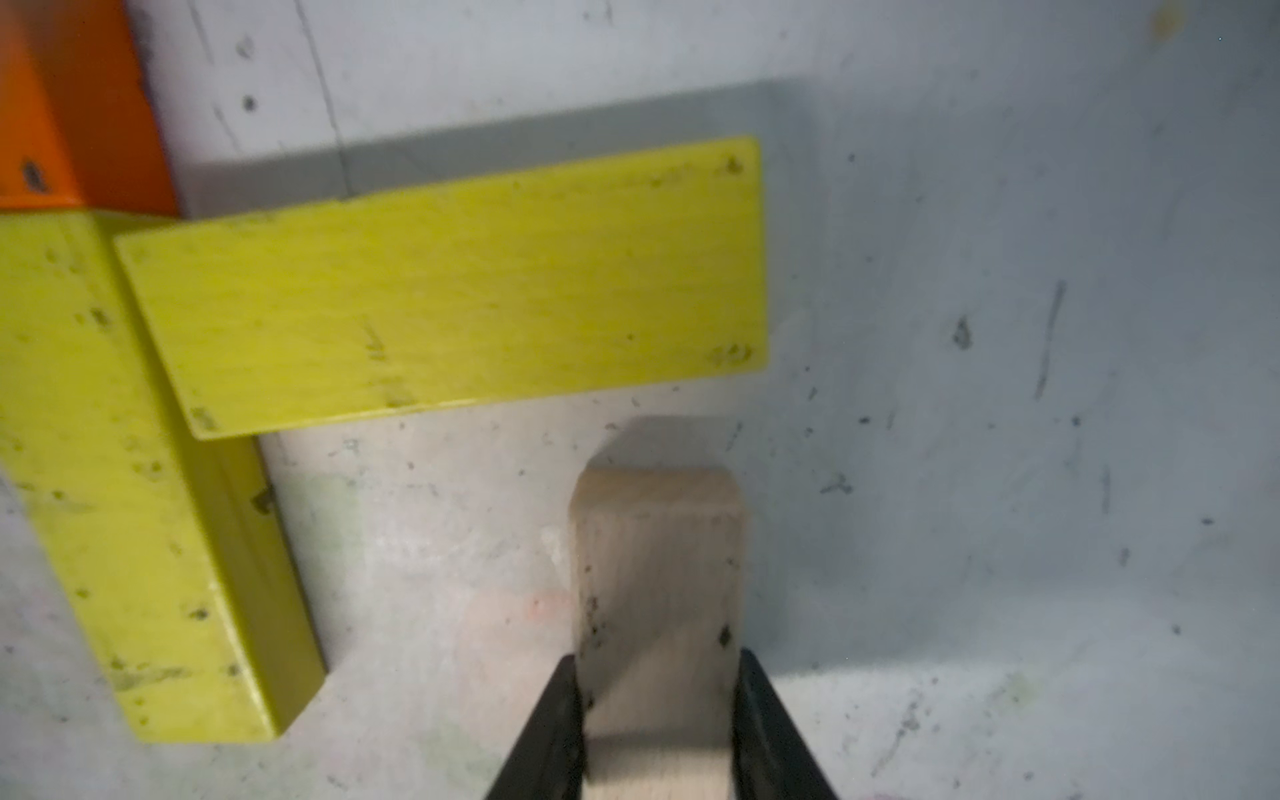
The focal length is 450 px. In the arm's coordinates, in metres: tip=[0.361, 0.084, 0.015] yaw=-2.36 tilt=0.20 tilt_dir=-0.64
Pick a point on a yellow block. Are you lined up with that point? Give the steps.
Yellow block: pixel (580, 276)
Where the gripper would land: (648, 671)
Error right in the image ≈ -0.010 m
Error up in the image ≈ 0.075 m
Image right, in the arm's axes = (cos(yaw), sin(yaw)) = (cos(-2.36), sin(-2.36)) = (-0.710, -0.704)
Image up, in the arm's axes = (-sin(yaw), cos(yaw)) = (0.704, -0.710)
Move = error right · image right + error up · image up = -0.010 · (-0.710, -0.704) + 0.075 · (0.704, -0.710) = (0.060, -0.046) m
Goal = tip + move = (0.361, 0.084) + (0.060, -0.046) = (0.421, 0.038) m
Distance to move = √(0.060² + (-0.046)²) = 0.076 m
Lined up (within 0.02 m)? 0.076 ≥ 0.02, so no
